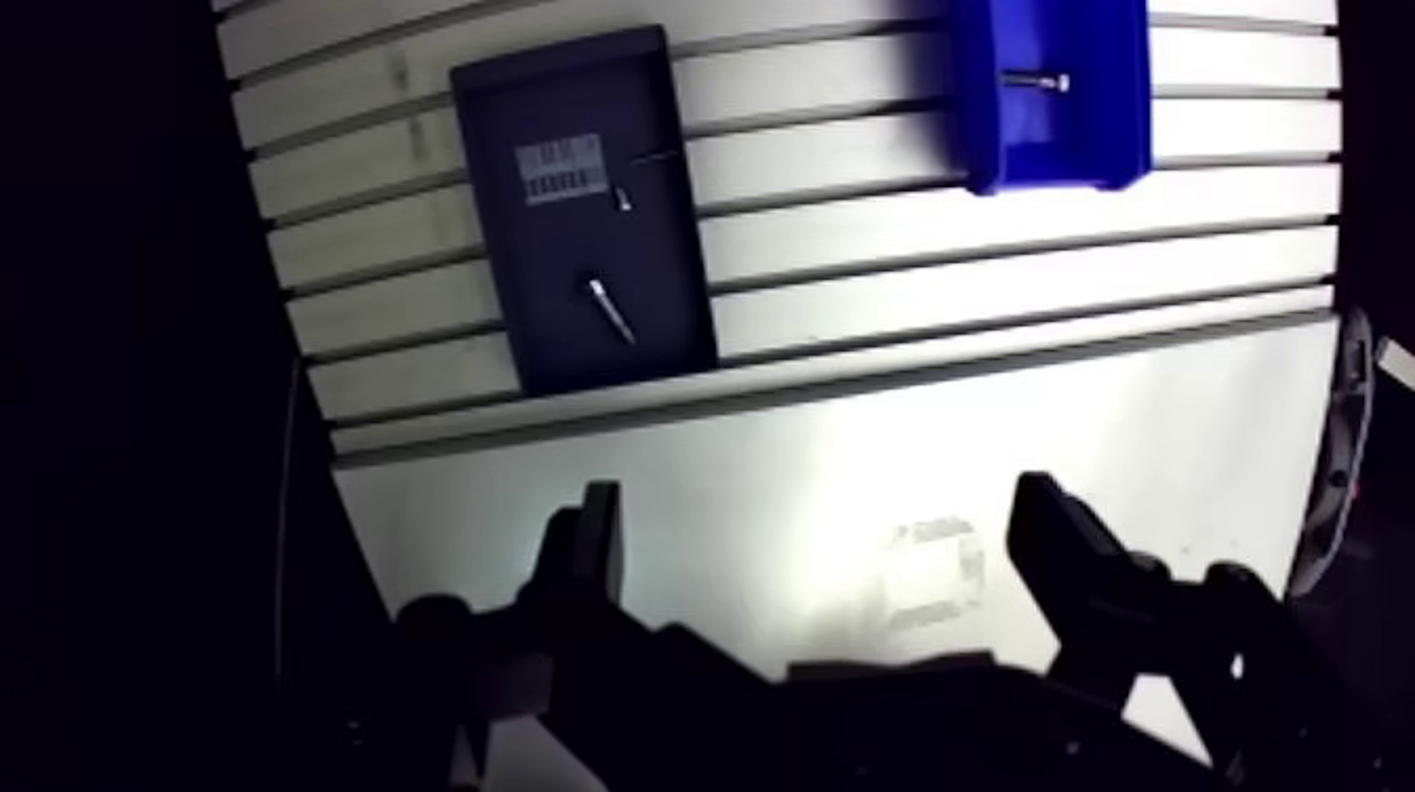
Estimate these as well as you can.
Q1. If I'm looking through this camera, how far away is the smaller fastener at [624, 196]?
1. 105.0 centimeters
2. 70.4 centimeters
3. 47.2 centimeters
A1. 3

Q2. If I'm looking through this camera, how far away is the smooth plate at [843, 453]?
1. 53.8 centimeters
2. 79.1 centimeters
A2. 1

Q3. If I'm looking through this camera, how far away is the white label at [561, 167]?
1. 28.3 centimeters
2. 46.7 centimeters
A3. 2

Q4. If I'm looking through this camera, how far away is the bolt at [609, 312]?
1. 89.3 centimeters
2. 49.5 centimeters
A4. 2

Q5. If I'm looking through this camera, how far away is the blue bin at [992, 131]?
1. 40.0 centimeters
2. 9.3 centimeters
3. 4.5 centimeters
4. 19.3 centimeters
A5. 1

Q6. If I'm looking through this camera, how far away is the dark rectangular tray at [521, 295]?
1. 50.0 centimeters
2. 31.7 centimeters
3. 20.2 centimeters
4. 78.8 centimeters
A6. 1

